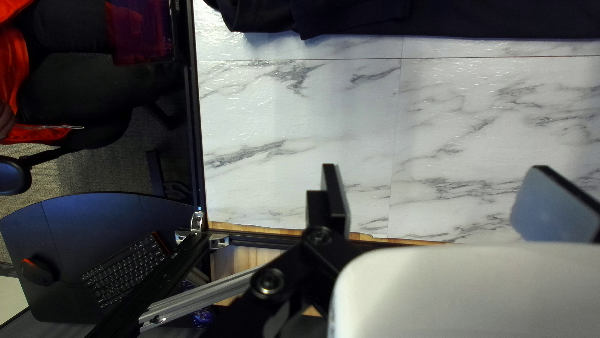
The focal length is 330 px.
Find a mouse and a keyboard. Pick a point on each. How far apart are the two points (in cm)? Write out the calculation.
Mouse: pixel (36, 271), depth ~ 92.2 cm
Keyboard: pixel (111, 278), depth ~ 88.2 cm
Gap in the image plane ~ 23.2 cm
Depth gap = 92.2 - 88.2 = 4.0 cm
Straight-line distance = sqrt(gap in the image plane**2 + depth gap**2) = sqrt(23.2**2 + 4.0**2) = 23.5 cm
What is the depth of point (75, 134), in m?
1.012
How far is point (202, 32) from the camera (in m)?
0.499
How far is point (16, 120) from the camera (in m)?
0.925
